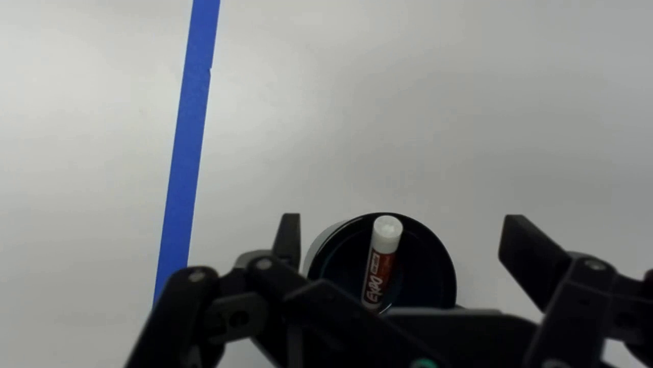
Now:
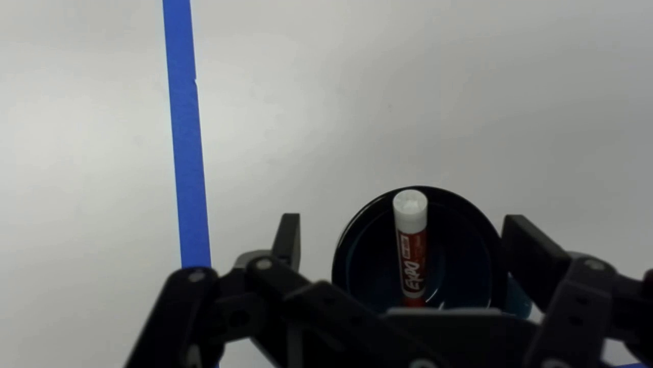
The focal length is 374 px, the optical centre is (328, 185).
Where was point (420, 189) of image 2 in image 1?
[398, 217]
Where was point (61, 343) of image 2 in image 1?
[28, 293]
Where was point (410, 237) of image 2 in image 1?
[381, 256]
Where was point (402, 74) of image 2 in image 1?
[398, 108]
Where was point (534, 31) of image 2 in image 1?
[517, 96]
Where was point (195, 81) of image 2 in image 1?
[210, 69]
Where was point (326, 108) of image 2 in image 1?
[325, 123]
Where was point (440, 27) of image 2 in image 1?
[439, 73]
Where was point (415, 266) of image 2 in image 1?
[379, 281]
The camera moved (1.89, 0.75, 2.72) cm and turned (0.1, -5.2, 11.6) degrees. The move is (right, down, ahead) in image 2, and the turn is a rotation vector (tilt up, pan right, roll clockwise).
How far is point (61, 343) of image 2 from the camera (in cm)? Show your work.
Match in image 1: (28, 293)
Lens distortion: small
With the camera's turn undone = (28, 293) rotated by (-0.1, 5.2, -11.6) degrees = (105, 338)
Parallax in x = 105 - 61 = 44 px
Pixels from centre = 105 - 328 = -223 px
Depth = (focal length · move right - pixels from centre · move ahead) / parallax = (374 · 1.89 - (-223) · 2.72) / 44 = (706.86 - (-606.56)) / 44 = 1313.42 / 44 = 29.9 cm
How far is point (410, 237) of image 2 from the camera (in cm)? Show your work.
Match in image 1: (381, 256)
Lens distortion: small
With the camera's turn undone = (381, 256) rotated by (-0.1, 5.2, -11.6) degrees = (430, 242)
Parallax in x = 430 - 410 = 20 px
Pixels from centre = 430 - 328 = 102 px
Depth = (focal length · move right - pixels from centre · move ahead) / parallax = (374 · 1.89 - 102 · 2.72) / 20 = (706.86 - 277.44) / 20 = 429.42 / 20 = 21.5 cm
